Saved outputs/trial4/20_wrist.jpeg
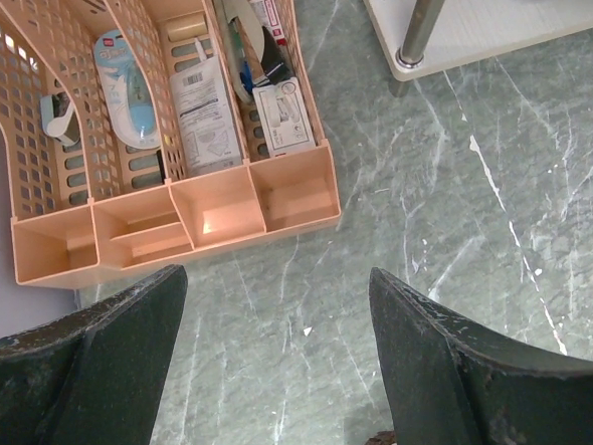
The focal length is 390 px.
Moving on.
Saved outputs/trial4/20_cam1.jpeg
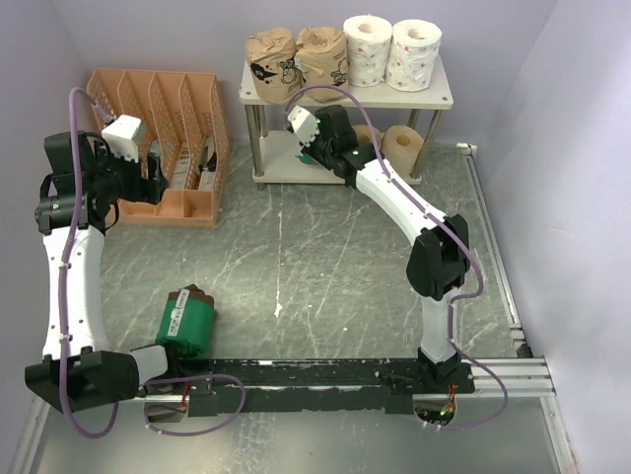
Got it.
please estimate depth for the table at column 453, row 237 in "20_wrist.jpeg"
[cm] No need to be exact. 45
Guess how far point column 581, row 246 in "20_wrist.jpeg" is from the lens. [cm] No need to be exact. 44
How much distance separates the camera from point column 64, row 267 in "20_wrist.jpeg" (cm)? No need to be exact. 45
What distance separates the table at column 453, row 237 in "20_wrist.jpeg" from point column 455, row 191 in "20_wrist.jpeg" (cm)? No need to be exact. 6
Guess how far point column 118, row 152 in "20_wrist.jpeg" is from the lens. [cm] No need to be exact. 48
